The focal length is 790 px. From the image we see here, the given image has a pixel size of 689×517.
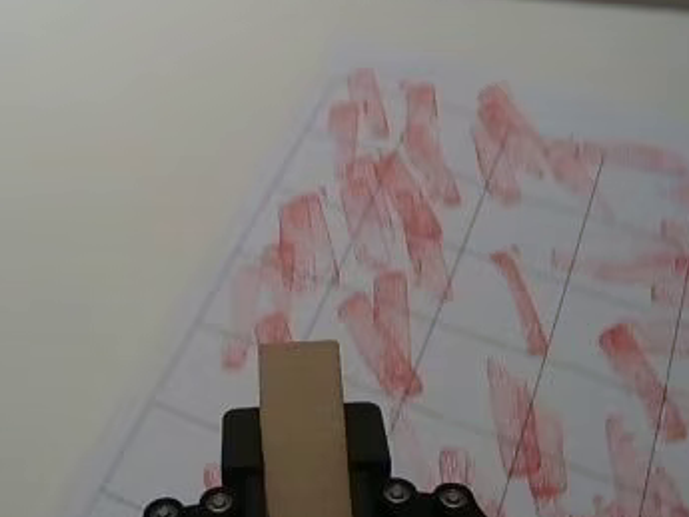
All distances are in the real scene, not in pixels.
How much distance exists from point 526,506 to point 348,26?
216mm

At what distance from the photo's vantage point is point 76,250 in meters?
0.284

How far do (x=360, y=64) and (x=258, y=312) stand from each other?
0.416 feet

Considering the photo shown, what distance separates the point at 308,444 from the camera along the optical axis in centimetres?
15.8

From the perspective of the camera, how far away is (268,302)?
0.273 meters

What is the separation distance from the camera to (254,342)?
0.265m

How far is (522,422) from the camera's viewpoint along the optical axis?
0.252 metres

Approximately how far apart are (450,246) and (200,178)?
98 millimetres

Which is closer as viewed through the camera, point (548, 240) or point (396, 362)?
point (396, 362)

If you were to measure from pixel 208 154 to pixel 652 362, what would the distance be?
17.6cm

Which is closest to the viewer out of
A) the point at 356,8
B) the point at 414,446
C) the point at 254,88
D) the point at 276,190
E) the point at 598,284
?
the point at 414,446

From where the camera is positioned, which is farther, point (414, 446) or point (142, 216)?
point (142, 216)

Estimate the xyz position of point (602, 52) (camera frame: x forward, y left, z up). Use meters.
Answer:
(0.343, -0.110, 0.088)

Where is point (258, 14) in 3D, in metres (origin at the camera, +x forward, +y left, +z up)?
(0.356, 0.040, 0.112)

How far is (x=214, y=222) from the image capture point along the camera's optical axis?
0.291 meters

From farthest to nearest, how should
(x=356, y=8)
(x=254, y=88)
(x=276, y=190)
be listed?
(x=356, y=8) > (x=254, y=88) > (x=276, y=190)

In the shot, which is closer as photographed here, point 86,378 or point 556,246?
point 86,378

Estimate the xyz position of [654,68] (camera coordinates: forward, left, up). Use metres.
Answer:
(0.337, -0.129, 0.080)

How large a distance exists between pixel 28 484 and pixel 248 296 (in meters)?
0.093

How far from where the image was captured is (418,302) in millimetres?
274

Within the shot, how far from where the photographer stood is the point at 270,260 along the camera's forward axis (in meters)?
0.282

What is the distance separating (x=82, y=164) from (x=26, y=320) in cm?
7.0

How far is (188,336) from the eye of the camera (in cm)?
26.6
